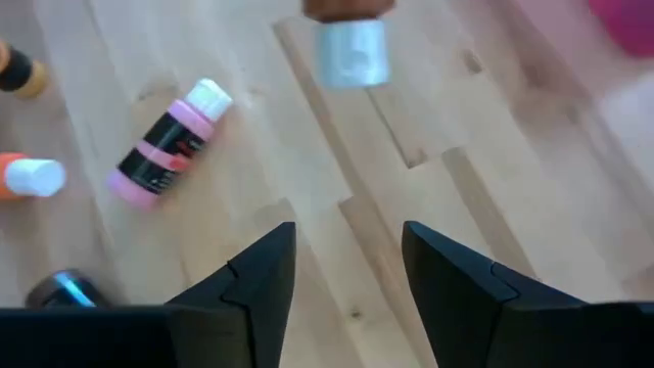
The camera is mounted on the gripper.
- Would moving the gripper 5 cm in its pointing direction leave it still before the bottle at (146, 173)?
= yes
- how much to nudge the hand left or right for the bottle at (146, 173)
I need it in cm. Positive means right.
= -12.9
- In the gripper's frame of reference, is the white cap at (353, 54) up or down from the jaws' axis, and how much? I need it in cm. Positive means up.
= 5.6
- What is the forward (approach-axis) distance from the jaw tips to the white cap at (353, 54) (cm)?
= 2.6
